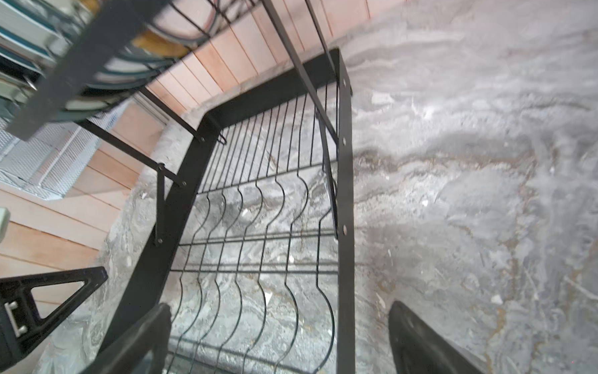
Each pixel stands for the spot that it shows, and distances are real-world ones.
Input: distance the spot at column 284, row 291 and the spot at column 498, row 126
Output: 26.7 centimeters
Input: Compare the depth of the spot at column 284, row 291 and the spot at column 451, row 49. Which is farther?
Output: the spot at column 451, row 49
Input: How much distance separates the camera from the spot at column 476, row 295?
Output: 18.3 centimeters
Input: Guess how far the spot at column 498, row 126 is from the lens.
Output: 23.6 centimeters
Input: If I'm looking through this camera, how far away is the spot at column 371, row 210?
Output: 25.3 centimeters
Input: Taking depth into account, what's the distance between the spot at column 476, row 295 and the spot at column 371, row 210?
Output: 10.3 centimeters
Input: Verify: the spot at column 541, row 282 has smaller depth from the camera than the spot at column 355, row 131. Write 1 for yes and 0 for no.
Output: 1
